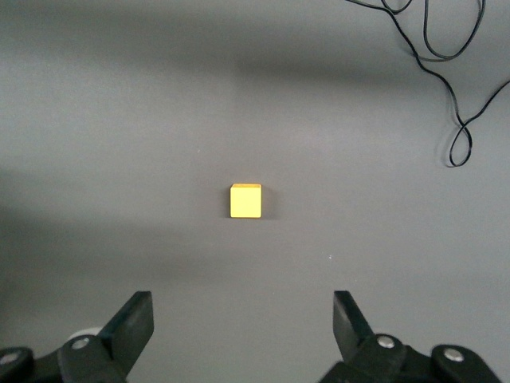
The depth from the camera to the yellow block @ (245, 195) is 506mm.
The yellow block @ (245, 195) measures 50mm across.
